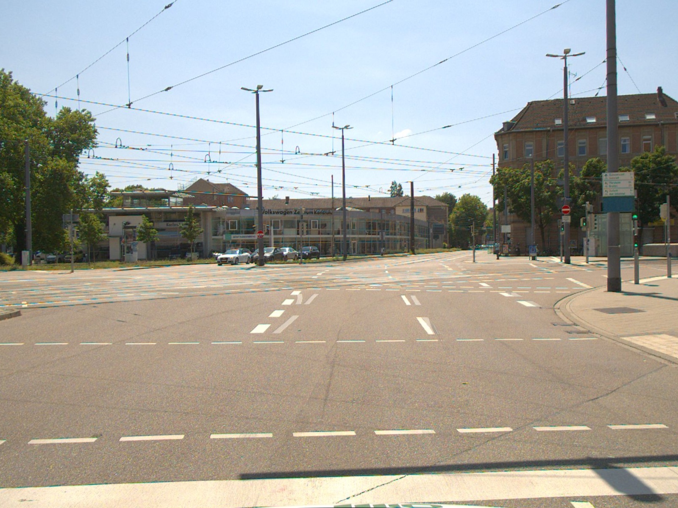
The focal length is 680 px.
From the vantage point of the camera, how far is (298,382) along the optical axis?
7902mm

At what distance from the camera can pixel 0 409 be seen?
662 cm

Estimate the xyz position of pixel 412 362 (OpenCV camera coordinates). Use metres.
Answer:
(1.00, 1.42, 9.38)

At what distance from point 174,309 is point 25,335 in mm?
5087

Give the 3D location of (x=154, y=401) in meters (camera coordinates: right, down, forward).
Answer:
(-1.86, 1.42, 6.94)

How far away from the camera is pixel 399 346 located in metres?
10.9

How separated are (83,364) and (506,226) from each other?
6952 centimetres

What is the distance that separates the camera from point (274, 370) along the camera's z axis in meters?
8.73

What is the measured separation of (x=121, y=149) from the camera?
27673mm

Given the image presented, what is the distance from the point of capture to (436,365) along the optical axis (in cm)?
903

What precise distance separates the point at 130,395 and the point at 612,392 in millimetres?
5190

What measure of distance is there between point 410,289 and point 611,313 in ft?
28.3

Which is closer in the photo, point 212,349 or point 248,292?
point 212,349

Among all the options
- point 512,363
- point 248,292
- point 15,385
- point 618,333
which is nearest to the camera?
point 15,385

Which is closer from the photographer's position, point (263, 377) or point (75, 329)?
point (263, 377)

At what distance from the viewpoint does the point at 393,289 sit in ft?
77.5

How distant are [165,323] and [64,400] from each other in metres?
7.47

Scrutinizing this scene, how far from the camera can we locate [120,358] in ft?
32.1

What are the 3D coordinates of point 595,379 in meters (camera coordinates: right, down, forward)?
(3.07, 1.44, 8.14)

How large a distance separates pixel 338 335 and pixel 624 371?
518 cm

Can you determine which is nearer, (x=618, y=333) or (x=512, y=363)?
(x=512, y=363)

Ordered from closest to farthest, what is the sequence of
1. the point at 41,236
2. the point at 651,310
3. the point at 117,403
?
the point at 117,403 → the point at 651,310 → the point at 41,236

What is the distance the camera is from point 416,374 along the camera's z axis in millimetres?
8378
